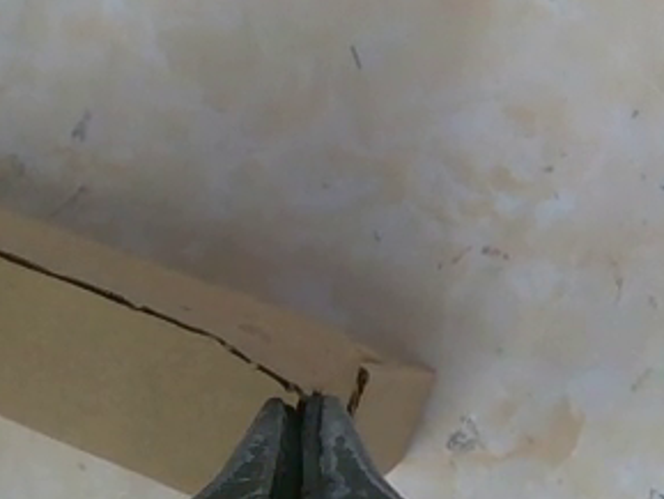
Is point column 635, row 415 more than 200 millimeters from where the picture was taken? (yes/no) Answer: Yes.
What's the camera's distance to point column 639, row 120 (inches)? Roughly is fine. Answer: Its depth is about 11 inches.
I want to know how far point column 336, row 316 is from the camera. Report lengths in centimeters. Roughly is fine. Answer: Approximately 30 centimeters.
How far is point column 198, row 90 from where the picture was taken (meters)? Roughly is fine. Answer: It's roughly 0.31 meters from the lens.
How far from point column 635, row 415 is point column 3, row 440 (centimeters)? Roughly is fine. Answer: roughly 20 centimeters
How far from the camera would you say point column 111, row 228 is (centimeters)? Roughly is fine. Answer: 32 centimeters, roughly.
